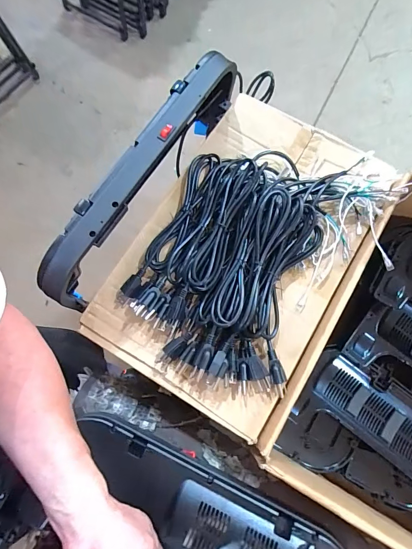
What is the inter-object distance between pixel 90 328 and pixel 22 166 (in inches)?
64.34

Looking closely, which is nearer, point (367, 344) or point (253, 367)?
point (253, 367)

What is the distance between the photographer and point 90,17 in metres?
2.073

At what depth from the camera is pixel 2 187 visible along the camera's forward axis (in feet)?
5.904

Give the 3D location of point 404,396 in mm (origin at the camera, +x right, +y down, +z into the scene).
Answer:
(360, 221, 592)

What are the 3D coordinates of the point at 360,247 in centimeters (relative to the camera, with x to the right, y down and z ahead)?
(25.9, -4.5, 54.6)

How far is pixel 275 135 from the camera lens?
2.118 feet

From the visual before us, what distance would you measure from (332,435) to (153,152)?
0.573m

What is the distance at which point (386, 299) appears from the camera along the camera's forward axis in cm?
57.2

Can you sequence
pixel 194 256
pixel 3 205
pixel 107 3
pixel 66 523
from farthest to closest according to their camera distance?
pixel 107 3 > pixel 3 205 > pixel 194 256 > pixel 66 523

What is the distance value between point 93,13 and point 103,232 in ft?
7.876

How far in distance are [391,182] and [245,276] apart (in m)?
0.300

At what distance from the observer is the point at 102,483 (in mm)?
389

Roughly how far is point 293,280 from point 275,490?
1.100 feet

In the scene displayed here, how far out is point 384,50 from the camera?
168.7 centimetres

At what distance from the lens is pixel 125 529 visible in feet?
1.216

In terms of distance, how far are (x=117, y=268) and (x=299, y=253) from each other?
315 millimetres

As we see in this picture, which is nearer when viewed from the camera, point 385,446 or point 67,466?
point 67,466

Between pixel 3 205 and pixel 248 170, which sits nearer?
pixel 248 170

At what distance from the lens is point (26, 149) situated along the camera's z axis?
6.079 feet

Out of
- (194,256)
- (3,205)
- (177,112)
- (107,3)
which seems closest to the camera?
(177,112)

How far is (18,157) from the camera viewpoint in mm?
1825

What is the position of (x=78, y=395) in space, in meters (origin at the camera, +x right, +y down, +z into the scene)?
(-0.218, 0.207, 0.561)
